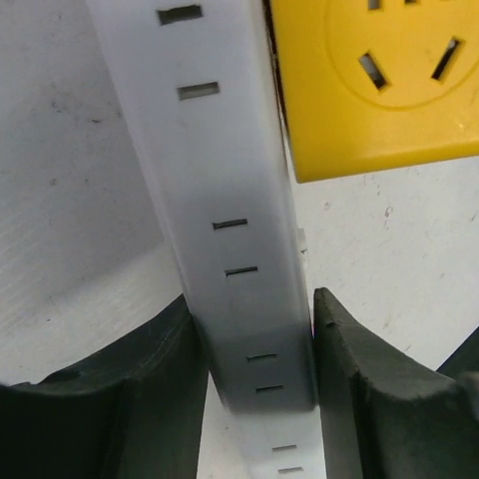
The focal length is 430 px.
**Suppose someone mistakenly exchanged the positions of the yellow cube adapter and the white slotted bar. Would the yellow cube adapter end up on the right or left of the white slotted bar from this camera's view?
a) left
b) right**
a

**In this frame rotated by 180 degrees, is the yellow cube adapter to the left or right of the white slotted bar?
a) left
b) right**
a

